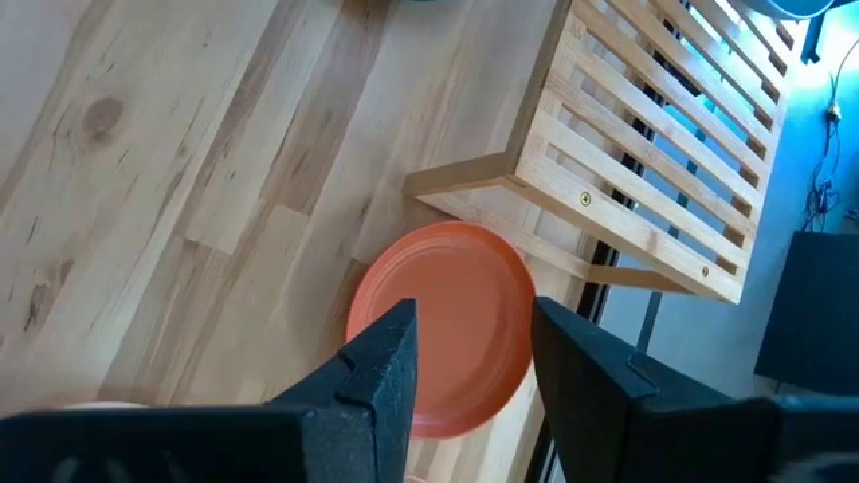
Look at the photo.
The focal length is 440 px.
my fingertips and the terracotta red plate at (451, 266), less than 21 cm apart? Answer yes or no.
no

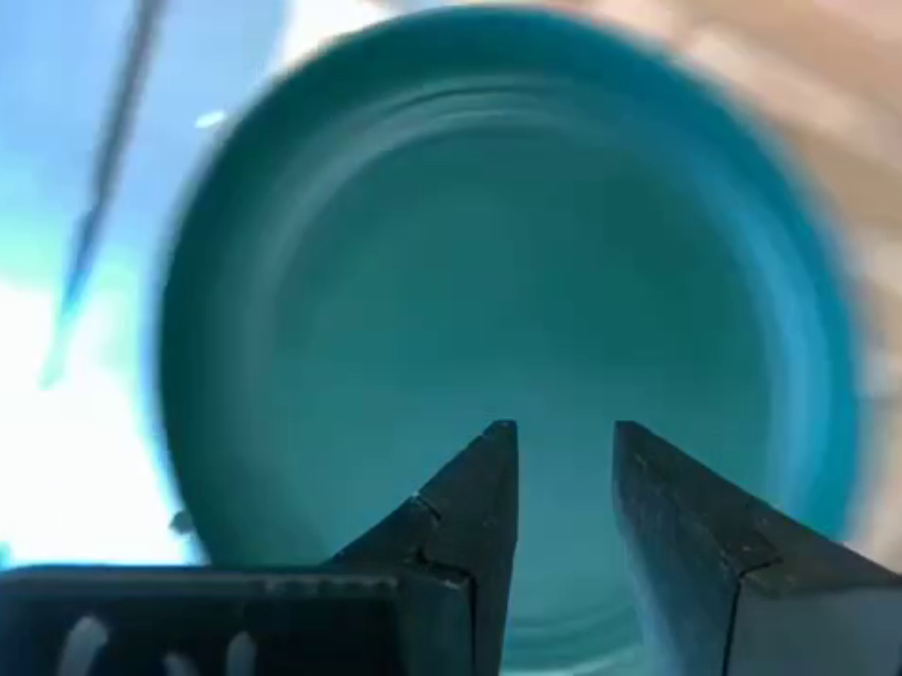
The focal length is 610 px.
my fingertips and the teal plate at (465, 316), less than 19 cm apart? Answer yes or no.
yes

